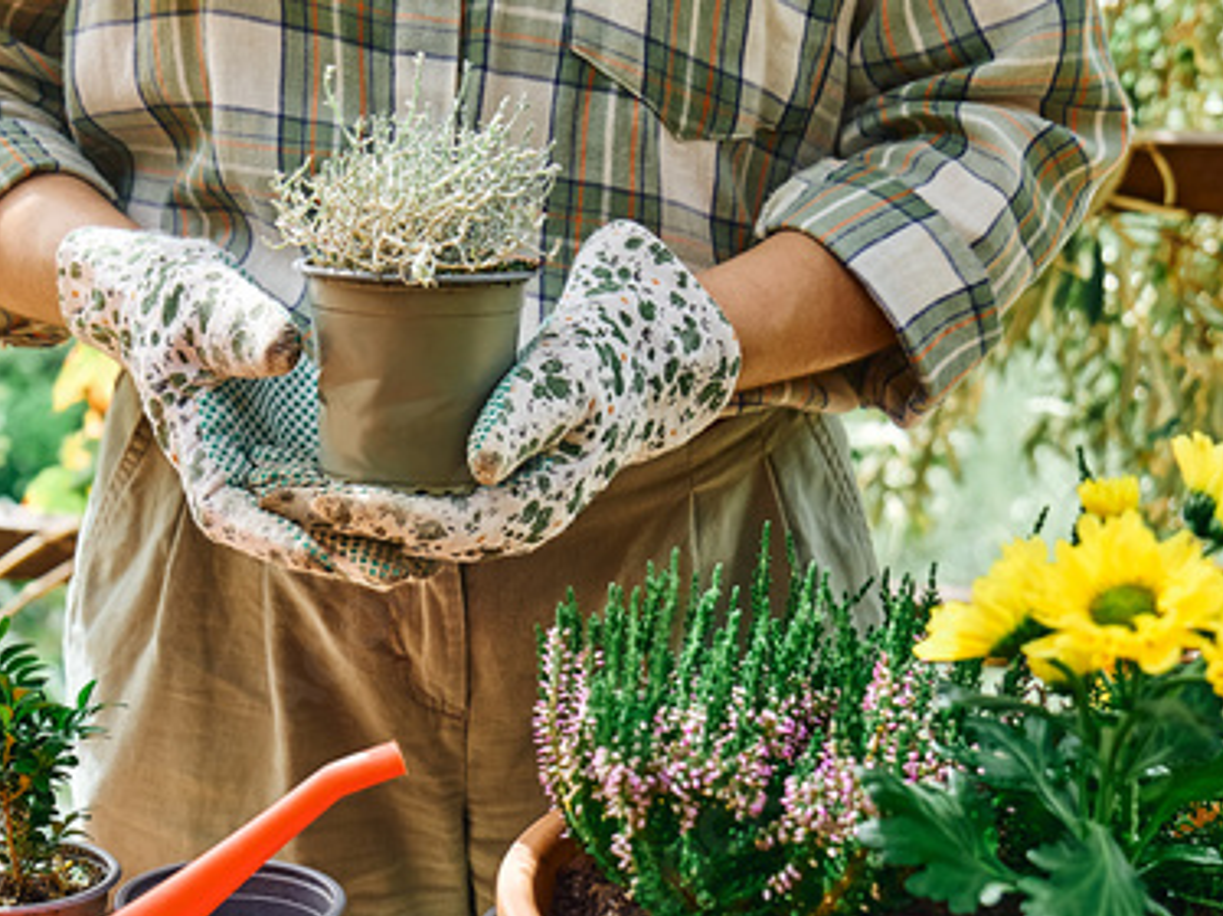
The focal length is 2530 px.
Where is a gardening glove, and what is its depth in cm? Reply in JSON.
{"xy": [557, 410], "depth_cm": 112.0}
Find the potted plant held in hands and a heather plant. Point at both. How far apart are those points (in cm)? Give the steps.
Potted plant held in hands: pixel (413, 282), depth: about 108.1 cm
Heather plant: pixel (737, 747), depth: about 95.4 cm
Difference across the image: about 22.6 cm
Depth difference = 108.1 - 95.4 = 12.7 cm
Distance = sqrt(difference across the image^2 + depth difference^2) = sqrt(22.6^2 + 12.7^2) = 25.9 cm
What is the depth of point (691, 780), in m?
0.950
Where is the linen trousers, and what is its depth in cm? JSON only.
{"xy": [387, 665], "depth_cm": 141.0}
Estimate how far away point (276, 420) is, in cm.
125.5
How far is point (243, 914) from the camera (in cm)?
114.4
